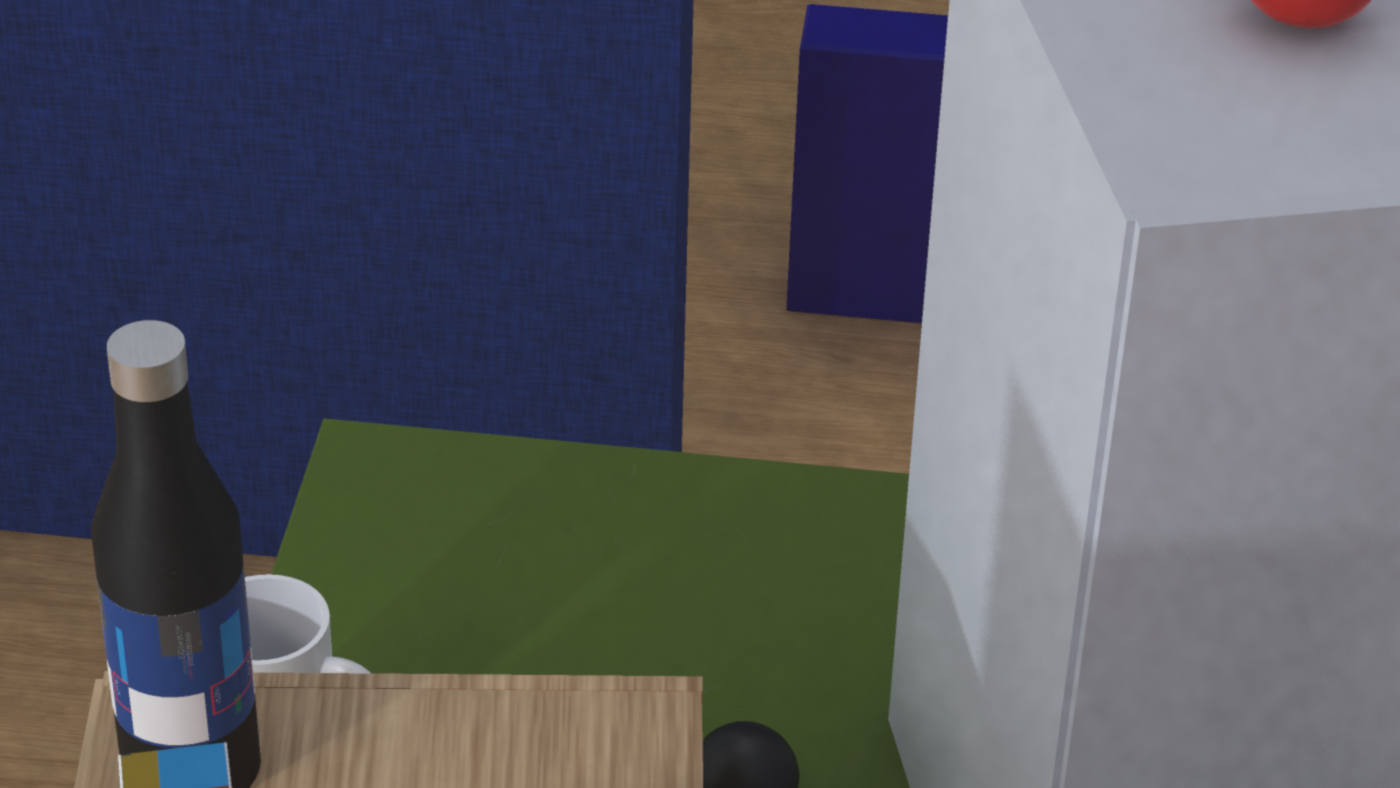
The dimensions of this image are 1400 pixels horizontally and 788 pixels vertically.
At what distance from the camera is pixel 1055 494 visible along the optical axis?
51.78 inches

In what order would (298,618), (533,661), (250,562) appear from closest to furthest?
(298,618), (533,661), (250,562)

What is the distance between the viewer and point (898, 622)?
1.649m

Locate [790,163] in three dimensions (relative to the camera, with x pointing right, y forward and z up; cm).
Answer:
(10.7, 373.7, 27.1)

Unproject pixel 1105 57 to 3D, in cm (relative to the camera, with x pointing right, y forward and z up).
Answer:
(16.2, 126.6, 13.4)

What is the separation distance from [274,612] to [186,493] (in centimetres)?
36.9

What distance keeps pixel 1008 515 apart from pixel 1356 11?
27.4 centimetres

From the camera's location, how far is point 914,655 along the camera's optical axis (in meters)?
1.618

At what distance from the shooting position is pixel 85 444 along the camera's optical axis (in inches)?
122.29

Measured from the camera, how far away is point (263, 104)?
2828mm

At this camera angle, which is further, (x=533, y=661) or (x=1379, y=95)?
(x=533, y=661)

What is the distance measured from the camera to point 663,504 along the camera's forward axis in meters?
1.831

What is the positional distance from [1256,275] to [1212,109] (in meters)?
0.078

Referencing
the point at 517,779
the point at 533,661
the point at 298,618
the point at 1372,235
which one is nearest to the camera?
the point at 1372,235

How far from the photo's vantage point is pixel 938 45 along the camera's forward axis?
329.7 centimetres

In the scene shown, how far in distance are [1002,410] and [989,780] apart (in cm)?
19.5

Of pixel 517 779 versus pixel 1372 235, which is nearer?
pixel 1372 235

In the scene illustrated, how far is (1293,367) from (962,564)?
29.7 centimetres

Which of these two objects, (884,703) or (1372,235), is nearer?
(1372,235)

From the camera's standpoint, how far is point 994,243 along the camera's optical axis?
4.519 ft

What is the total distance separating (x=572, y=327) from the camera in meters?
2.944

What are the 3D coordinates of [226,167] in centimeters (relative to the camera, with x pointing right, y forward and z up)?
(-42.9, 287.7, 20.5)

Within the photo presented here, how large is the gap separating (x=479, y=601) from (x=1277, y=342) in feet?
2.150
